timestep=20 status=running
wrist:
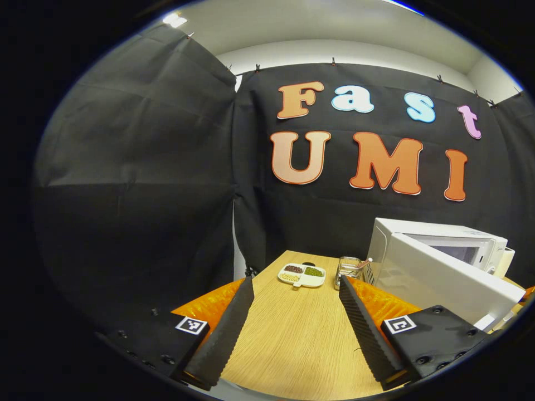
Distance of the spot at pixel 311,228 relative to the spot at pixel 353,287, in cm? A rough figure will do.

Just about 81 cm.

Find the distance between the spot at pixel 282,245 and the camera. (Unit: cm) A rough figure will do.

Approximately 103 cm.

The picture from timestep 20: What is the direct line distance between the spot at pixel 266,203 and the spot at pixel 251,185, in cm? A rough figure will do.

It comes to 16 cm.

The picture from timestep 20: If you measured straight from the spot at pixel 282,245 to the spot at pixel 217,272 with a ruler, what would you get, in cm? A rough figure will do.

roughly 44 cm

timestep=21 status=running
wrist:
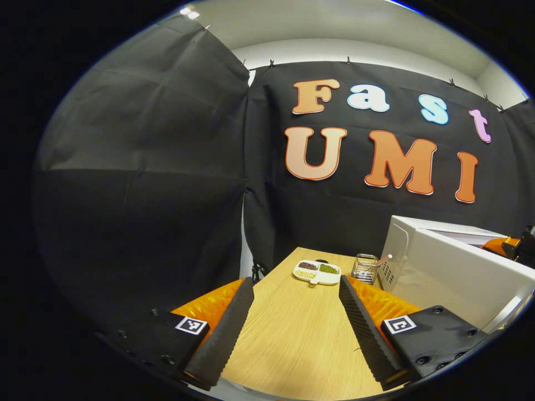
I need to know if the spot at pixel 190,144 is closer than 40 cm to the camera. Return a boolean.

False

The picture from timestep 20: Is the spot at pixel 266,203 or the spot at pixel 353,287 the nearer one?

The spot at pixel 353,287 sits closer.

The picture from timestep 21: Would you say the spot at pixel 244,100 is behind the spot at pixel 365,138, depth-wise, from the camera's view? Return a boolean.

True

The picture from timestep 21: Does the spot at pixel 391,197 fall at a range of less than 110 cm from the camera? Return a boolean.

True

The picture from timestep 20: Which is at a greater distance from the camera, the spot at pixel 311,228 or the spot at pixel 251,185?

The spot at pixel 251,185 is the farther one.

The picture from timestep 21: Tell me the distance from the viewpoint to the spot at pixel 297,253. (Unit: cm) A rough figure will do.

77 cm or so.

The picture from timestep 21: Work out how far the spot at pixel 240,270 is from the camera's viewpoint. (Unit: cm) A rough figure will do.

I'd estimate 109 cm.

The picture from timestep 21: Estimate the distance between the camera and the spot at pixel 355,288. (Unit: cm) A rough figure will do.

Close to 11 cm.

